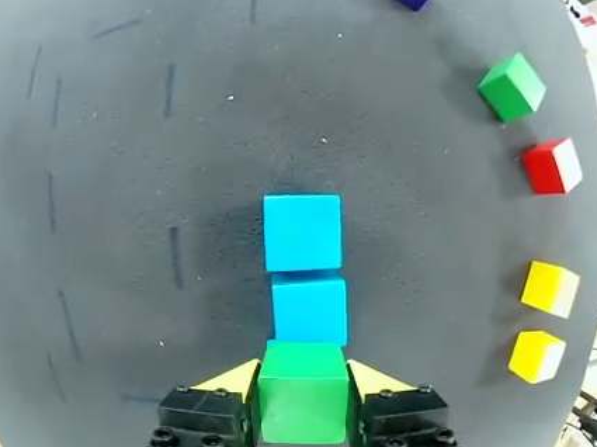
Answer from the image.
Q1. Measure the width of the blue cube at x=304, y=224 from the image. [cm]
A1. The blue cube at x=304, y=224: about 3.0 centimetres.

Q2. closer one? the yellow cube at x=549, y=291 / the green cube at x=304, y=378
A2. The green cube is in front.

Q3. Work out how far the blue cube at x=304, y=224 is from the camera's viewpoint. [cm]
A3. Roughly 11.4 centimetres from the viewpoint.

